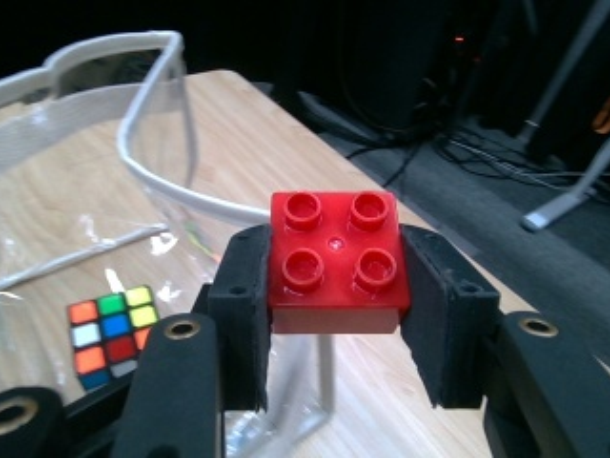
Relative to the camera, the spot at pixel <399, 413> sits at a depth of 12.8 in.
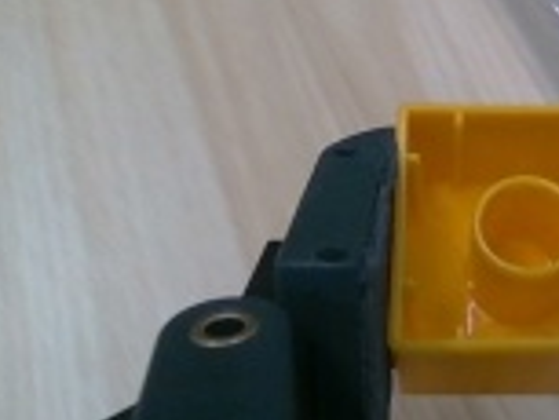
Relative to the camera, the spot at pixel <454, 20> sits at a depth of 7.2 in.
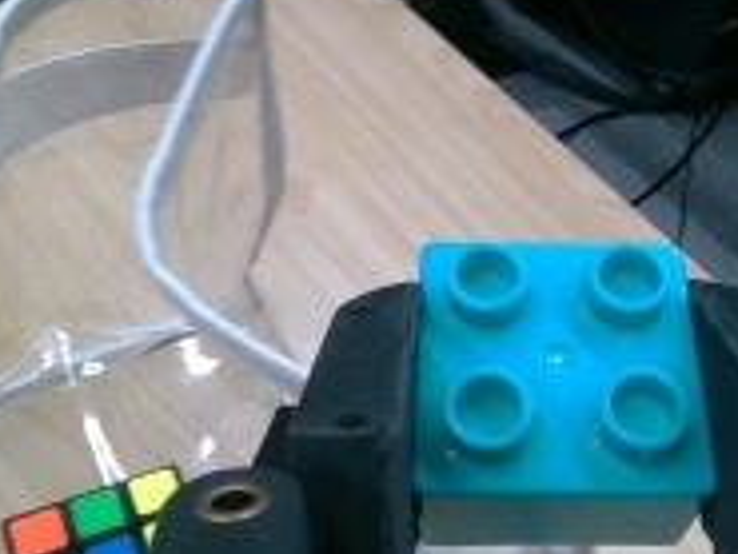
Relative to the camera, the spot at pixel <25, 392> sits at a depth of 15.2 in.
